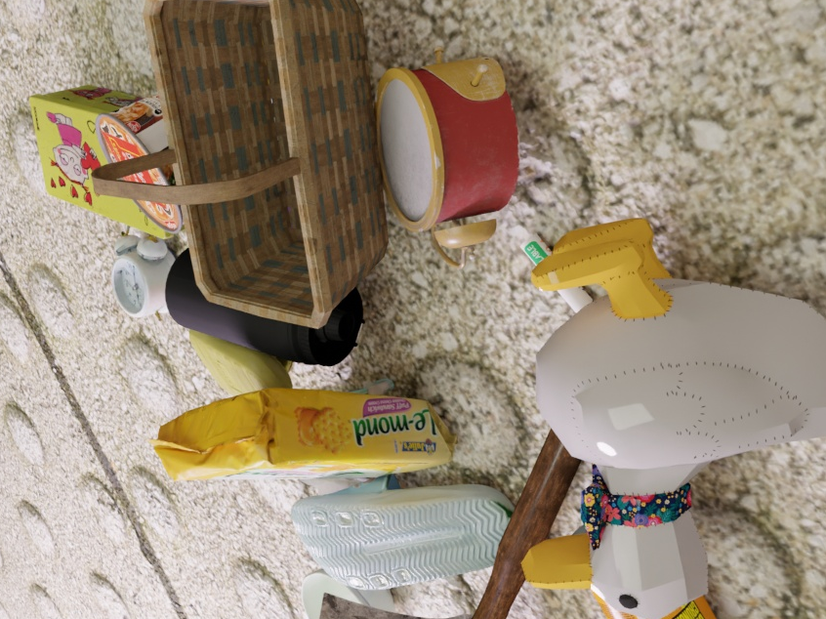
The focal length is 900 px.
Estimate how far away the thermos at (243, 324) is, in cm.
82.7
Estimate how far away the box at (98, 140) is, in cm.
97.2
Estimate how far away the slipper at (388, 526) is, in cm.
87.1
